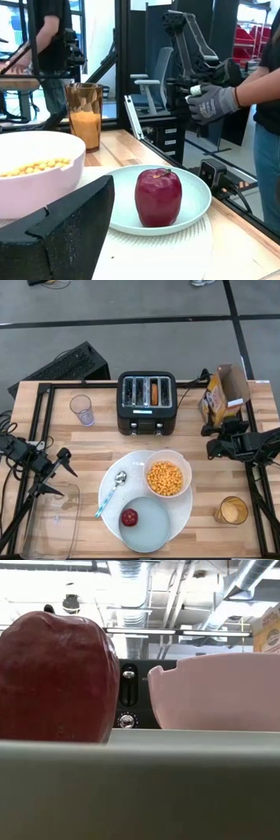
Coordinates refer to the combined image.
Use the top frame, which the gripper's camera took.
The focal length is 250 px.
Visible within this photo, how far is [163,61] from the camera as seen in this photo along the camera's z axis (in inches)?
135.49

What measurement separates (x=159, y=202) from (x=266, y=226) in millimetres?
182

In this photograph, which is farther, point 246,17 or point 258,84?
point 246,17

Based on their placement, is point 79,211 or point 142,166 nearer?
point 79,211

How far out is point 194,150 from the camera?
329.0 centimetres

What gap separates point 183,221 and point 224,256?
0.076m

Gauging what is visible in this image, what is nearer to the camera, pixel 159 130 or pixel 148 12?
pixel 159 130

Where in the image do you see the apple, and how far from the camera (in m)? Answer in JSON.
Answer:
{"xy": [158, 196], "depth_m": 0.324}

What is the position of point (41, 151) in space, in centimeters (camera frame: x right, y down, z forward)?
(-17.5, 2.1, 48.2)

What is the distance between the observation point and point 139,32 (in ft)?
12.369

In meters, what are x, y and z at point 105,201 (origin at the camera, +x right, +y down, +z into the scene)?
(-0.013, 0.023, 0.097)

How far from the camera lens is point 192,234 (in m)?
0.350

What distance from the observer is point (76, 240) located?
0.076 meters

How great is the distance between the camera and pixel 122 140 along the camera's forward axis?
741 millimetres

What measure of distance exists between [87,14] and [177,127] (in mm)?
3135

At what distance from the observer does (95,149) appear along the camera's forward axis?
2.180 feet

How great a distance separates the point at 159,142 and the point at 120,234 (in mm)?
590

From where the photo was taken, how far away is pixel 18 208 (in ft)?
1.142
